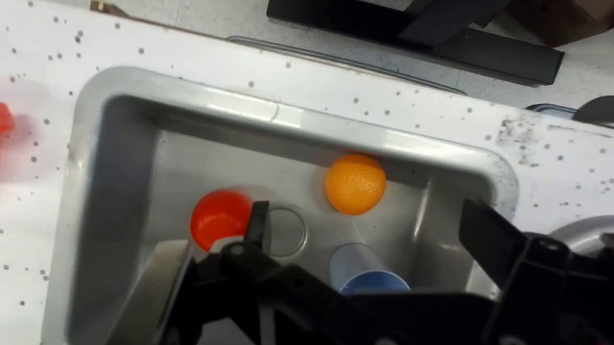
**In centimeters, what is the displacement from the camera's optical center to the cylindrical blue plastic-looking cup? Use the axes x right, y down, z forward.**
(3.2, 6.0, 20.5)

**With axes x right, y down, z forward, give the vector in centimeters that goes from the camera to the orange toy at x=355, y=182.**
(3.2, 0.6, 23.2)

